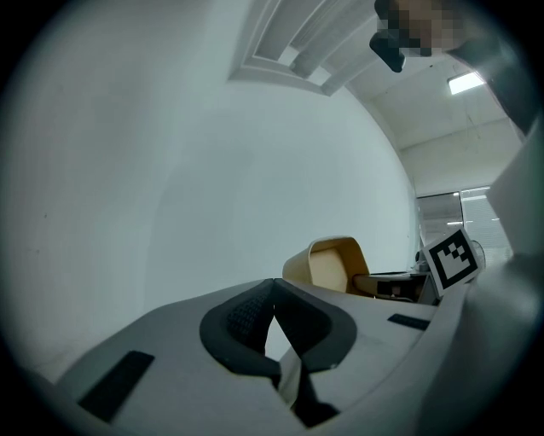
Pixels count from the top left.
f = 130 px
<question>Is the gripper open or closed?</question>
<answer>The black gripper fingers look closed or nearly closed, with their tips together.</answer>
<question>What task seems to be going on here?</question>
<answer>Unclear from this one photo</answer>
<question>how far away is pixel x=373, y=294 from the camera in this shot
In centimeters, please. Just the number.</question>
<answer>15.8</answer>
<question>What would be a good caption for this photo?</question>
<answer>A fisheye view from a gripper facing a plain white wall, with a cream-coloured container and a black-and-white square marker to the right.</answer>
